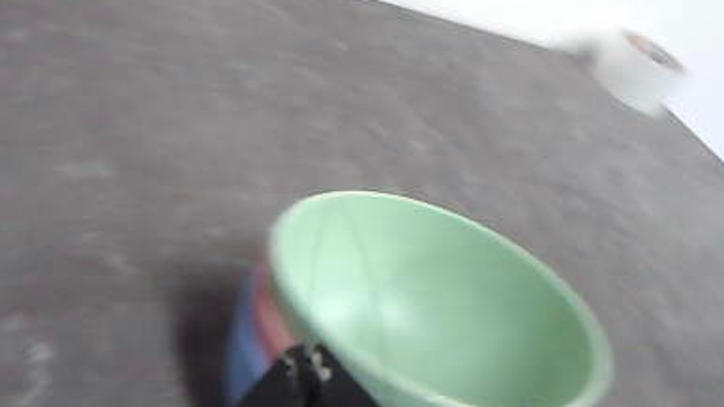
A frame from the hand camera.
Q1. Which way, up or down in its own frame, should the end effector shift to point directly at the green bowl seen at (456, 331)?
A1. Down

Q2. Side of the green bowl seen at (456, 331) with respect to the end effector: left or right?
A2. Right

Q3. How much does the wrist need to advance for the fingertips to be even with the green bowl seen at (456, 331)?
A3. 27.2 cm

